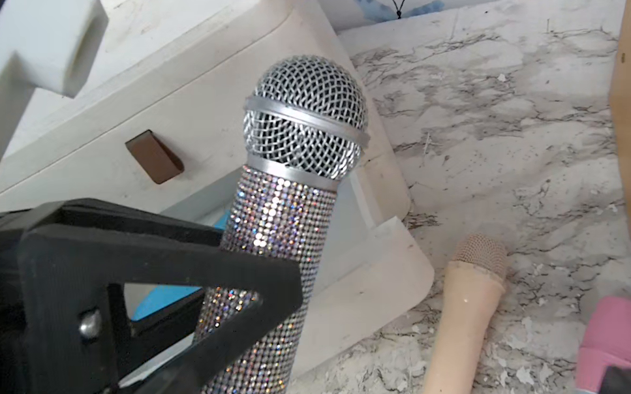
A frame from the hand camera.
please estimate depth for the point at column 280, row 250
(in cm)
16.6 cm.
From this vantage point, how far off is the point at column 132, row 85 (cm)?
29.9 cm.
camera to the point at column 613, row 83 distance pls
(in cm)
36.5 cm.
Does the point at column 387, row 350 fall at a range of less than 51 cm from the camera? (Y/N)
Y.
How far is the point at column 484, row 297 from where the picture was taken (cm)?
32.1 cm.
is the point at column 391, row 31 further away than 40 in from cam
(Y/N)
N.
